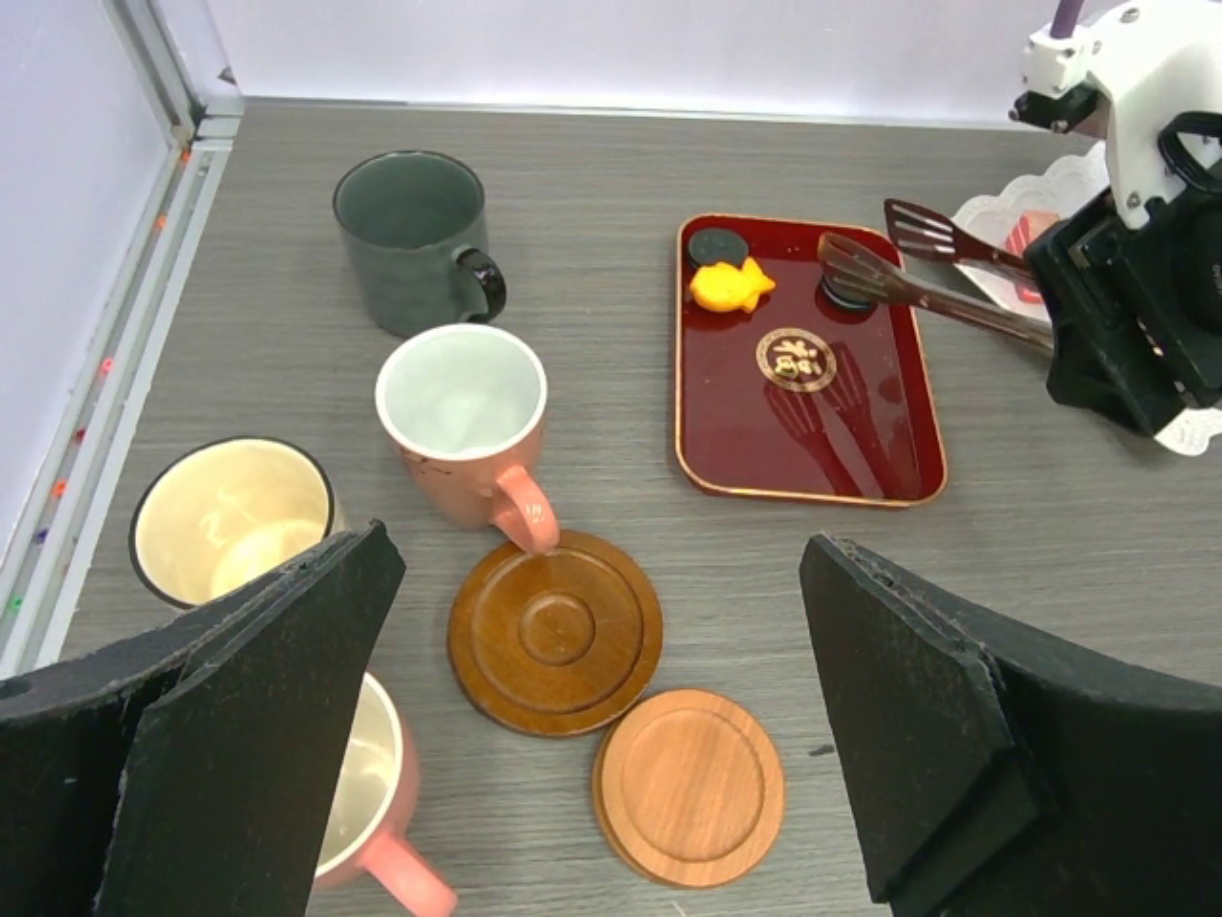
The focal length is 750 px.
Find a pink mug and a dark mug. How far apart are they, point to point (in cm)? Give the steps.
Pink mug: pixel (461, 396), depth: about 40.8 cm
Dark mug: pixel (409, 209), depth: about 48.9 cm
Difference across the image: about 13.9 cm
Depth difference = 48.9 - 40.8 = 8.1 cm
Total distance = sqrt(difference across the image^2 + depth difference^2) = sqrt(13.9^2 + 8.1^2) = 16.1 cm
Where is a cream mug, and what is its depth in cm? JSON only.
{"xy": [239, 505], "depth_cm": 37.3}
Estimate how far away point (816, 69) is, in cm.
65.4
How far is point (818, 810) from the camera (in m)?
0.366
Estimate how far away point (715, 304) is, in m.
0.516
